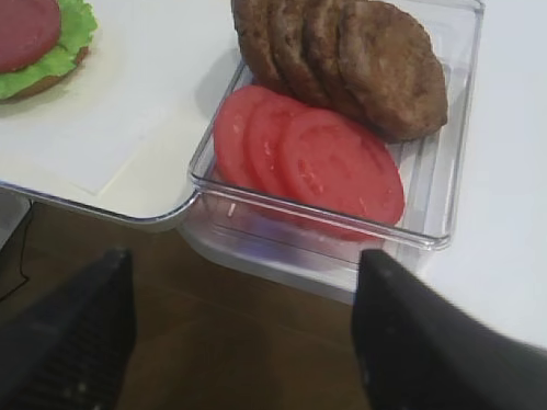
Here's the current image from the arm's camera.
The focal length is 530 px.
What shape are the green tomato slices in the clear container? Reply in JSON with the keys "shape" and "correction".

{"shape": "round", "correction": "The tomato slices in the container are red, not green."}

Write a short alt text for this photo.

A clear container of burger fillings sits beside a partly built burger, seen from a robot's gripper camera.

What is the distance between the camera and the brown meat patties near (353, 53)? (in mm) Format: JSON

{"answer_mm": 299}

How far into the scene is point (168, 405), counting from the camera? (in mm) Format: JSON

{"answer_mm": 1023}

Estimate the distance from the camera to point (346, 59). (in mm) Format: JSON

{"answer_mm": 300}

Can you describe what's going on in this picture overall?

A clear container holds a row of brown patties and some overlapping red tomato slices. At the upper left, part of a burger with lettuce and a red slice rests on a white surface. Two dark, blurry gripper fingers show at the bottom, over a brown area.

Where along the depth axis is point (162, 383), counting from the camera? (in mm) Format: JSON

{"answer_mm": 1044}

